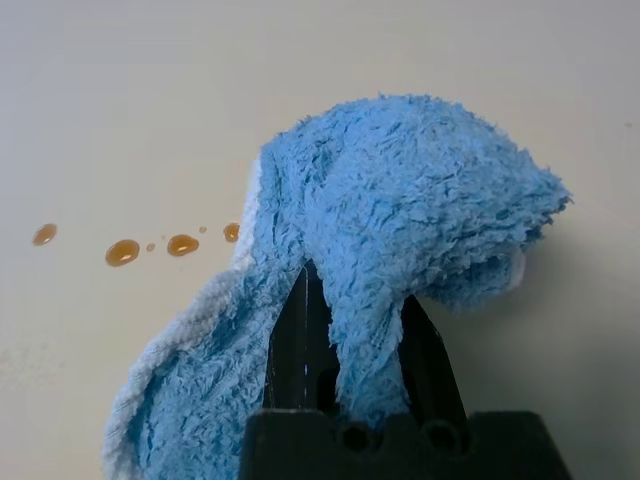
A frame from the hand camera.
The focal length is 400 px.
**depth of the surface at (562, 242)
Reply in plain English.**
Looking through the camera, the surface at (562, 242) is about 15.1 centimetres away.

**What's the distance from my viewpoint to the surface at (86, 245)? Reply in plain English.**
The range from the camera to the surface at (86, 245) is 22.3 centimetres.

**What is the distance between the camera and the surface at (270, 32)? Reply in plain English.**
From where the picture was taken, the surface at (270, 32) is about 26.9 centimetres away.

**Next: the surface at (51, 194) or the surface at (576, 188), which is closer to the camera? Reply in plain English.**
The surface at (51, 194) and the surface at (576, 188) differ in depth, and the closer of them is the surface at (576, 188).

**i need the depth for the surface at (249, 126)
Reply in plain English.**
The surface at (249, 126) lies at roughly 23.1 centimetres from the camera.

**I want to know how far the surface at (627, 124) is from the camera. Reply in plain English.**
The estimated depth of the surface at (627, 124) from the camera is 16.5 centimetres.

